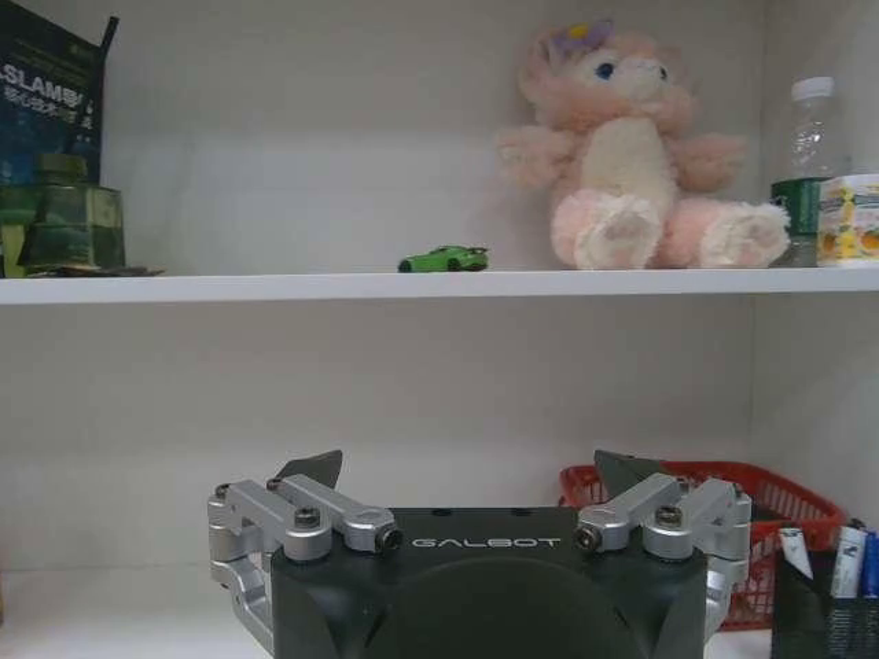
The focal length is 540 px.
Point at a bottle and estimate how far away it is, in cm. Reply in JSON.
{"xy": [816, 158], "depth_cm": 49.6}
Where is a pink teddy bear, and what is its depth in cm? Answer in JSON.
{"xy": [614, 106], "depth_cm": 52.1}
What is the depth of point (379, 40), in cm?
60.7
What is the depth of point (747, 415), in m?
0.666
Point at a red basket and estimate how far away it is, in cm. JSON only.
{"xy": [773, 493], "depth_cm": 60.7}
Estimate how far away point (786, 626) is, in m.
0.439
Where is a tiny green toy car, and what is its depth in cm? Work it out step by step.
Location: (449, 257)
Edges: (402, 259), (486, 258)
Apparent size = √((486 − 402)² + (259 − 258)²) = 84 px
True size ≈ 7.4 cm
Distance = focal length × true size / apparent size = 540 × 7.4 / 84 = 47.6 cm
